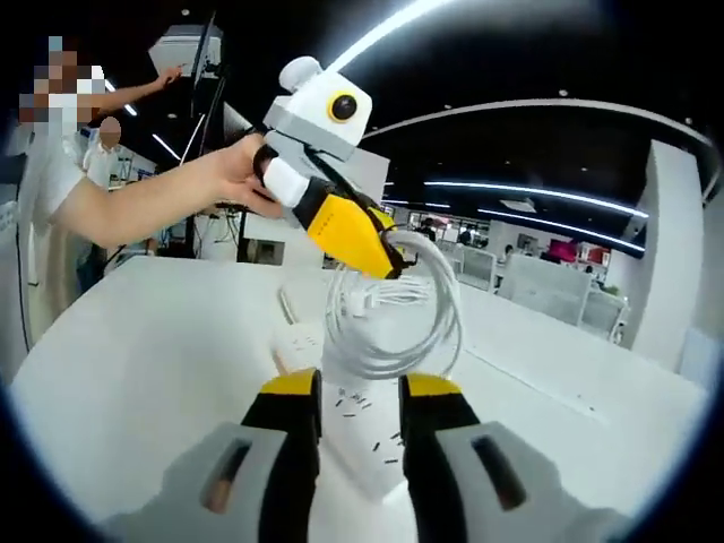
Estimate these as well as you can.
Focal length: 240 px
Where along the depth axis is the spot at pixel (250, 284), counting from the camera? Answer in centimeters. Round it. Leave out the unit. 44
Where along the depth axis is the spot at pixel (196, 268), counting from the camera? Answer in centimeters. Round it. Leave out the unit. 44
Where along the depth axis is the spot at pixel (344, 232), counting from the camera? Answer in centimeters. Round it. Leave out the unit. 12
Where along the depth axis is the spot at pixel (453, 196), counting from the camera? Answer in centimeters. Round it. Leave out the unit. 485
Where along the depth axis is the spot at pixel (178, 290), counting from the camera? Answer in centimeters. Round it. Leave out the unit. 31
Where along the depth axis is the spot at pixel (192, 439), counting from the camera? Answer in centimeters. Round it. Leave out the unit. 10
